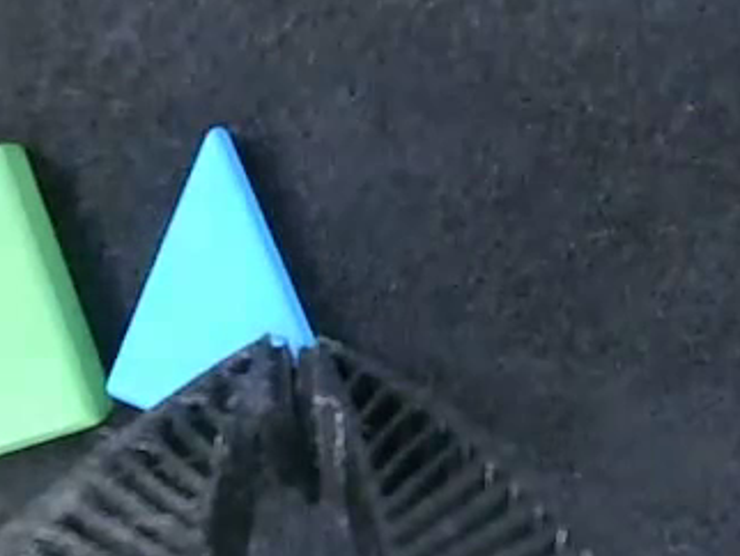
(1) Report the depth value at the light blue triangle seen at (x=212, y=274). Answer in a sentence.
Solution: The distance from the camera to the light blue triangle seen at (x=212, y=274) comes out to 5.0 in.
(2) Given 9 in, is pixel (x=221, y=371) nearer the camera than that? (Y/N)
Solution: Y
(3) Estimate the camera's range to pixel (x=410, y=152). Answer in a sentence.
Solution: The depth of pixel (x=410, y=152) is 5.1 in.
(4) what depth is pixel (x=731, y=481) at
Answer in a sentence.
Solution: The z-distance from the camera to pixel (x=731, y=481) is 5.4 in.
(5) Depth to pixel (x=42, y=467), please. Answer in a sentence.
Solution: From where the picture was taken, pixel (x=42, y=467) is about 5.5 in away.
